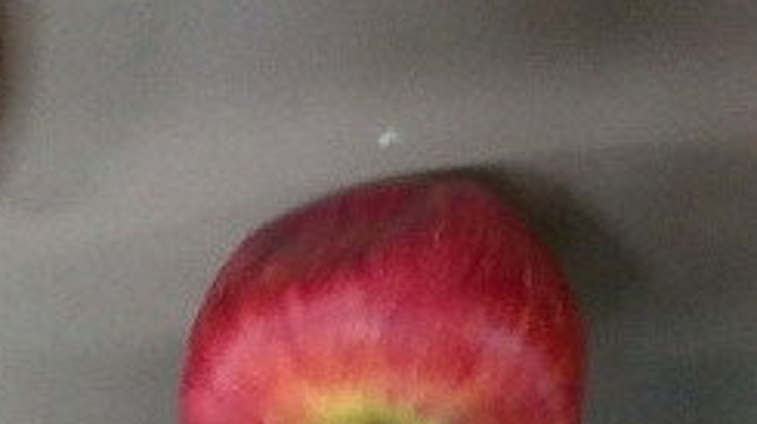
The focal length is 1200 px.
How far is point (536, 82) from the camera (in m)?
0.23
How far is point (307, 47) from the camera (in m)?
0.23
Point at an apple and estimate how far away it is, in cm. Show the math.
Location: (381, 391)
Endpoints: (180, 406), (579, 406)
Span in the image = 579 - 180 = 399 px
True span ≈ 6.1 cm
Depth = focal length * true span / span in the image = 1200 * 6.1 / 399 = 18.3 cm
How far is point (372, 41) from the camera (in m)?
0.23
